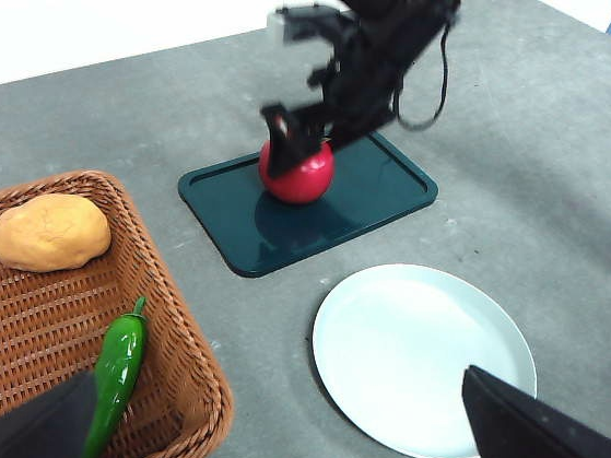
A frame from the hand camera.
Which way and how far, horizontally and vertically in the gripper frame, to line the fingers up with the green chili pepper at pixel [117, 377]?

left: 11.9 cm; down: 13.3 cm

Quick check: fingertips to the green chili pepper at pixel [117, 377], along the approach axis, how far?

20.3 cm

